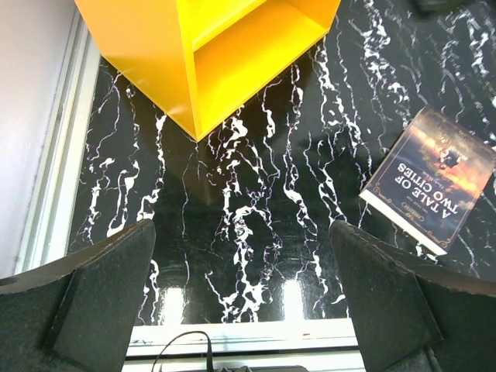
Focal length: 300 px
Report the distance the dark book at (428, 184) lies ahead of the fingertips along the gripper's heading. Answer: 22.2 centimeters.
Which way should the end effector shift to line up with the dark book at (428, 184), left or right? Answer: Right.
